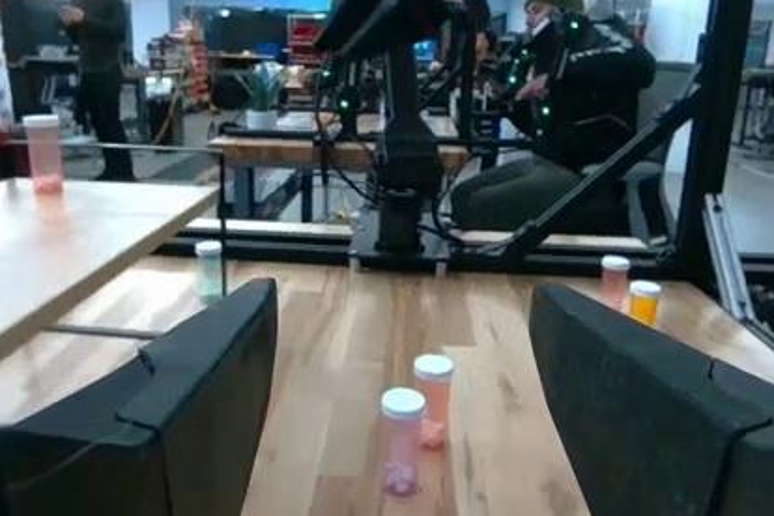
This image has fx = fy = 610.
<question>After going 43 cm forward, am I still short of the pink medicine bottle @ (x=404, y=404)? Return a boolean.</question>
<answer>false</answer>
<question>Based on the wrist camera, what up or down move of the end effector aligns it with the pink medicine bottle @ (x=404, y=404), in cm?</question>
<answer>18.0 cm down</answer>
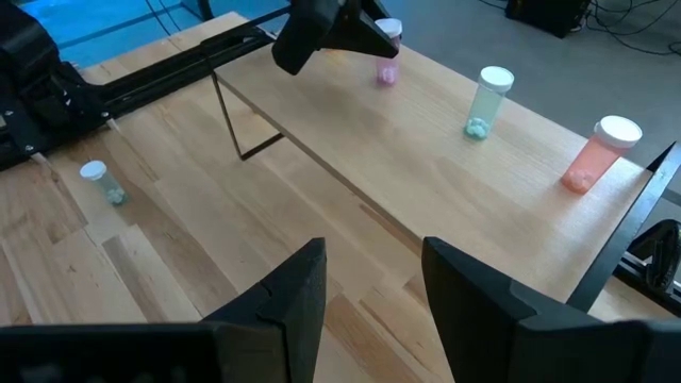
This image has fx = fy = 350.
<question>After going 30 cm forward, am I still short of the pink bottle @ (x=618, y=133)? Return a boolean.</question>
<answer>false</answer>
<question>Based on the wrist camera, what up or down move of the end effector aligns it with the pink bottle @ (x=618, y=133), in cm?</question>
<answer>1.0 cm up</answer>
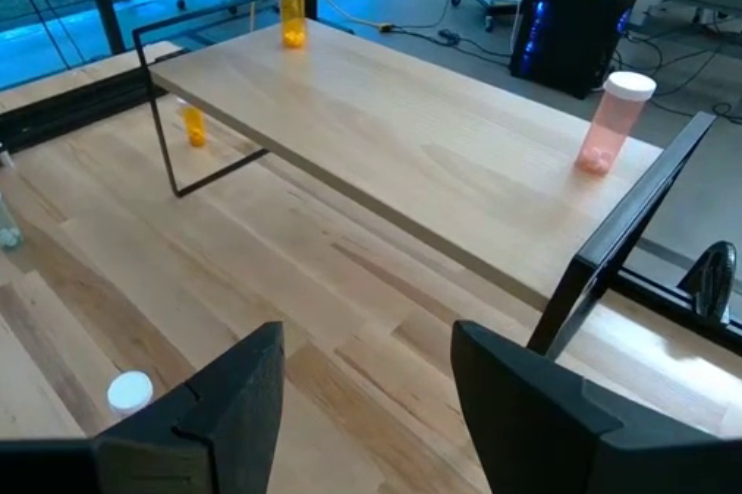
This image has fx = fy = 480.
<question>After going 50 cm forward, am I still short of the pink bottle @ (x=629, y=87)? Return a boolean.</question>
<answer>false</answer>
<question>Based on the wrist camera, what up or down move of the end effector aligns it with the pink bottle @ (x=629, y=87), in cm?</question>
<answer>5.2 cm up</answer>
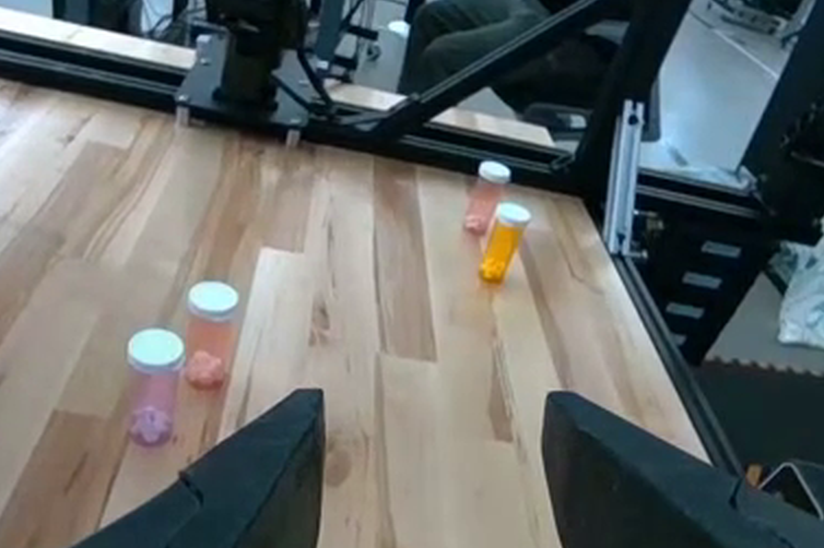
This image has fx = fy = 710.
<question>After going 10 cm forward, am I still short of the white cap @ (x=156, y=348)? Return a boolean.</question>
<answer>true</answer>
